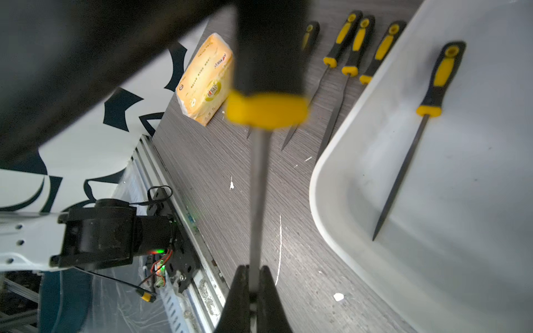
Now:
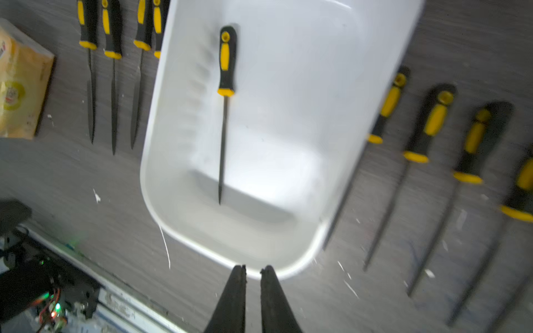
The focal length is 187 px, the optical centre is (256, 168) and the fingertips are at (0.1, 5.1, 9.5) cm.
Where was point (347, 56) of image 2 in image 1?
out of view
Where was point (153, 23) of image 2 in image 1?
[353, 43]
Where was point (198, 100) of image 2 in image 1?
[387, 117]
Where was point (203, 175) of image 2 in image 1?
[360, 194]
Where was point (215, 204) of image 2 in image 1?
[367, 237]
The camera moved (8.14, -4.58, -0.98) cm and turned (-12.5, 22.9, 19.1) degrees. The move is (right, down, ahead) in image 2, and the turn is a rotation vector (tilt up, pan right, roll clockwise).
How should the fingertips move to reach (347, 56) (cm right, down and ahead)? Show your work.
Match in image 1: out of view, so can't triangulate
Depth by eye ≈ 16.6 cm
Right of the camera ≈ 8.1 cm
Down from the camera ≈ -9.3 cm
Offset = (right, down, depth) - fingertips = (8.1, -9.3, 16.6) - (0.1, 5.1, 9.5) = (8.0, -14.4, 7.1) cm
Would the fingertips close on that exact spot? no
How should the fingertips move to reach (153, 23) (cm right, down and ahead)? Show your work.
Match in image 1: (353, 43)
Lens distortion: small
Without the rotation = (353, 43) rotated by (12.5, -22.9, -19.1) degrees = (225, -29)
Shift in x = 225 - 153 = 72 px
Pixels from centre = 225 - 256 = -31 px
Depth = (focal length · move right - pixels from centre · move ahead) / shift = (187 · 8.14 - (-31) · (-0.98)) / 72 = (1522.18 - 30.38) / 72 = 1491.8 / 72 = 20.7 cm
Right of the camera ≈ -11.3 cm
Down from the camera ≈ -15.0 cm
Offset = (right, down, depth) - fingertips = (-11.3, -15.0, 20.7) - (0.1, 5.1, 9.5) = (-11.4, -20.1, 11.2) cm
Would the fingertips close on that exact spot? no
